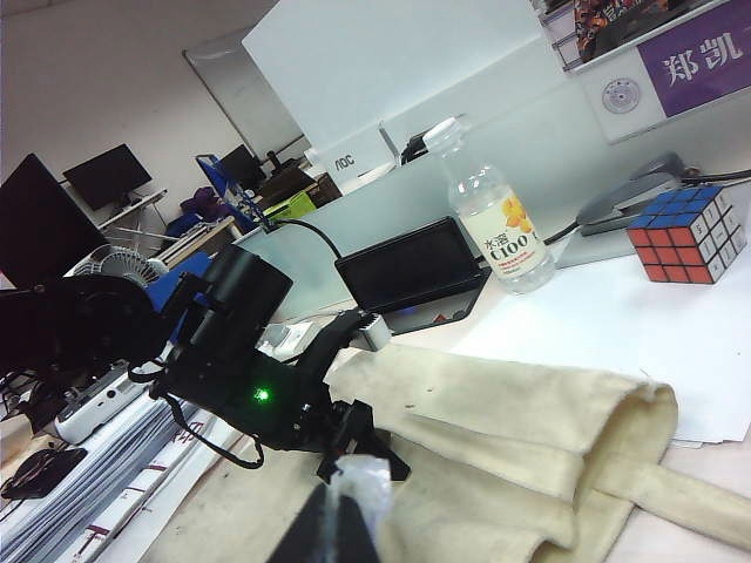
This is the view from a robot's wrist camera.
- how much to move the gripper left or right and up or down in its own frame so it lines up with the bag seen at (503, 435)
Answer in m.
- 0.093 meters to the right / 0.217 meters down.
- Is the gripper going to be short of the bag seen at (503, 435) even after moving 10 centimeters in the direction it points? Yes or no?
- Yes.
